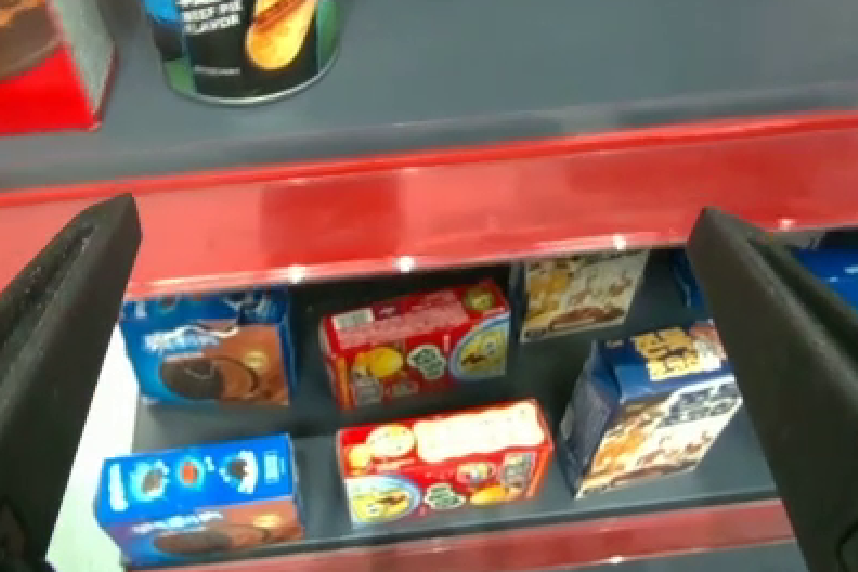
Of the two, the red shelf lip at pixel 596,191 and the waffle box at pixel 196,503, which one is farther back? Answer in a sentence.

Of the red shelf lip at pixel 596,191 and the waffle box at pixel 196,503, the one farther from the camera is the waffle box.

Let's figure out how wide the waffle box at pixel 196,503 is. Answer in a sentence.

The real-world width of the waffle box at pixel 196,503 is close to 5.3 inches.

